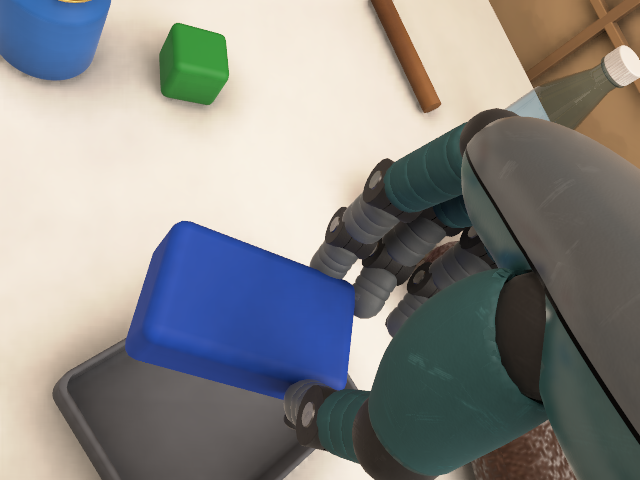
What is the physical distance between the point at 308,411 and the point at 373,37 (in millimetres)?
547

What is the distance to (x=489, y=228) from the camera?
0.370 ft

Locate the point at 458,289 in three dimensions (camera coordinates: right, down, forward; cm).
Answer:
(2.5, 0.9, 10.4)

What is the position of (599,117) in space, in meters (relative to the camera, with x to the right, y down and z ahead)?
(0.383, -0.168, 0.779)

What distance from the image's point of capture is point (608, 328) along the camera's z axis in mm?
79

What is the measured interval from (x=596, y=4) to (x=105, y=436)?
75.3 centimetres

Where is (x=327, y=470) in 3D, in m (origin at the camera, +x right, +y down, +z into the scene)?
(0.006, 0.171, 0.421)

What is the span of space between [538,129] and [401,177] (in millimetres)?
50

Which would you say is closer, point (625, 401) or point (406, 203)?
point (625, 401)

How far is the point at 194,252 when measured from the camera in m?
0.18

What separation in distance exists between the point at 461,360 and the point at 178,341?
0.09 metres

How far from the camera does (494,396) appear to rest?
0.10m

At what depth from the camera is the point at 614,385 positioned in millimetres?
75

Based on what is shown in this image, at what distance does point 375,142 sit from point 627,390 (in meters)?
0.51

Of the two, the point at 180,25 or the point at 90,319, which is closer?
the point at 90,319

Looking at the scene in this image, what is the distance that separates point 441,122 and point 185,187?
0.32 metres

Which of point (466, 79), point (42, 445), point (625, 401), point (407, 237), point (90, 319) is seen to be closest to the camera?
point (625, 401)

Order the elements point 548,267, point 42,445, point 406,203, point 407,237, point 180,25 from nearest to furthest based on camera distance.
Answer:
point 548,267 < point 406,203 < point 407,237 < point 42,445 < point 180,25

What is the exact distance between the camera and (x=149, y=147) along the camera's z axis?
440 mm

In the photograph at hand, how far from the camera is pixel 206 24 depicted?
1.681 ft

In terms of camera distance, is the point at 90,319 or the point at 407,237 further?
the point at 90,319

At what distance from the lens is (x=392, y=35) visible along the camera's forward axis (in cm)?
62.8

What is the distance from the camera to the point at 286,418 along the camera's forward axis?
0.18 metres
